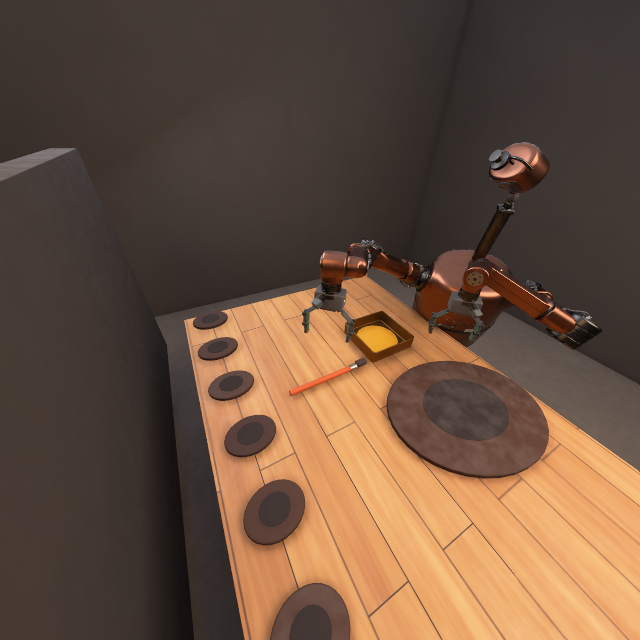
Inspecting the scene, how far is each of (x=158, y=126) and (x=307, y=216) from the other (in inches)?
54.79

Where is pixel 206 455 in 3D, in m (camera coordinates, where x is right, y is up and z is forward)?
(-0.671, -0.801, 1.503)

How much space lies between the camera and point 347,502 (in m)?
0.676

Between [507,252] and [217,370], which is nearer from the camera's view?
[217,370]

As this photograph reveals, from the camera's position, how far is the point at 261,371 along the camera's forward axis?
3.359 ft

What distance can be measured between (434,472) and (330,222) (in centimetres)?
266.4

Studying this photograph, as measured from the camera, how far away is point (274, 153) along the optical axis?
2.249m

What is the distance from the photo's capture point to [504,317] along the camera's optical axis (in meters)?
2.704

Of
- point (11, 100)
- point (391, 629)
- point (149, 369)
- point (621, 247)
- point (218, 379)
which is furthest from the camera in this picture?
point (621, 247)

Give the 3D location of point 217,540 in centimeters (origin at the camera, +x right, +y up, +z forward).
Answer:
(-48.4, -104.1, 120.0)

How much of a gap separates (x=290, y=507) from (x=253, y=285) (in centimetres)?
247.9

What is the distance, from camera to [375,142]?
8.629 feet

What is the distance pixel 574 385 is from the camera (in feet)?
6.564

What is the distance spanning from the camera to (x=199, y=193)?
2148 millimetres

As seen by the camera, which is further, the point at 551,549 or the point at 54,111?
the point at 54,111

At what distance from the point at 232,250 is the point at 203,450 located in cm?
180.3

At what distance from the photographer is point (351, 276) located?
745mm

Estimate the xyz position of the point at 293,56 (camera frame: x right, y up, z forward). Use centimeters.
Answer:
(-20.3, 202.2, 195.1)

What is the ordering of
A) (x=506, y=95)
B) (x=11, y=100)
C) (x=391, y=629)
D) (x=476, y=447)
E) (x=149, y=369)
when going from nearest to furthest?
(x=391, y=629) → (x=476, y=447) → (x=149, y=369) → (x=11, y=100) → (x=506, y=95)

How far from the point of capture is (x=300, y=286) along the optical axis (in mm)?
3098

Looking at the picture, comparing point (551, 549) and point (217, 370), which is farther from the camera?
point (217, 370)

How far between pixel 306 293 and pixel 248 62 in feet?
5.926

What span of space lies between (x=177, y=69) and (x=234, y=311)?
5.741 ft
